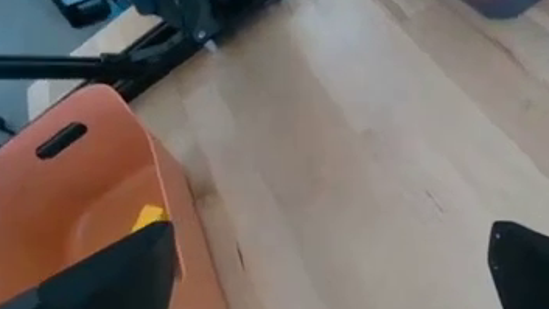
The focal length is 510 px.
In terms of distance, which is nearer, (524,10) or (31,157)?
(524,10)

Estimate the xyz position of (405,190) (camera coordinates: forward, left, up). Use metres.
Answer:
(0.390, -0.103, -0.028)

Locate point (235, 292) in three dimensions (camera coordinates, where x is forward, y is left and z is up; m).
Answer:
(0.418, 0.032, -0.115)

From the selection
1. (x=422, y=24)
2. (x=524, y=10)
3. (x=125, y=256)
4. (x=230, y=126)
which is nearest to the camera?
(x=125, y=256)

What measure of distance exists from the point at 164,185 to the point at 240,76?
0.598 feet

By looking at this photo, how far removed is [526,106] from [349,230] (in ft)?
0.55

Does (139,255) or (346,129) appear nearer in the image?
(139,255)

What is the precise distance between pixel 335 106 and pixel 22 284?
32.9 cm

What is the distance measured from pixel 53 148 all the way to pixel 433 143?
35.4 cm

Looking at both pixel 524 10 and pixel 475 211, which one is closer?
pixel 475 211

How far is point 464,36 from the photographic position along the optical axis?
1.422 feet

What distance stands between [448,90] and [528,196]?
11.5 centimetres

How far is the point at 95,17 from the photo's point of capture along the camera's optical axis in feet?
1.32

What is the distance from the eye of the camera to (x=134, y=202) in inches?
20.55

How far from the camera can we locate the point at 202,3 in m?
0.38

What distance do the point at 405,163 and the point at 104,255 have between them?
34.5 cm

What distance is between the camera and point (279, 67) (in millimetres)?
527

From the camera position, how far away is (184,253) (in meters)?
0.37

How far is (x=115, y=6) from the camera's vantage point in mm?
413

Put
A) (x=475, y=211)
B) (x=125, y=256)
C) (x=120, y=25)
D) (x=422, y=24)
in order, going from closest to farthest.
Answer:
(x=125, y=256) < (x=475, y=211) < (x=422, y=24) < (x=120, y=25)

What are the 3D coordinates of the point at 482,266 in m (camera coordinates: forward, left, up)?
(0.334, -0.142, -0.076)

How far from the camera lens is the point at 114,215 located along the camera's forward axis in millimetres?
526

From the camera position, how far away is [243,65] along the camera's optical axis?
1.824ft
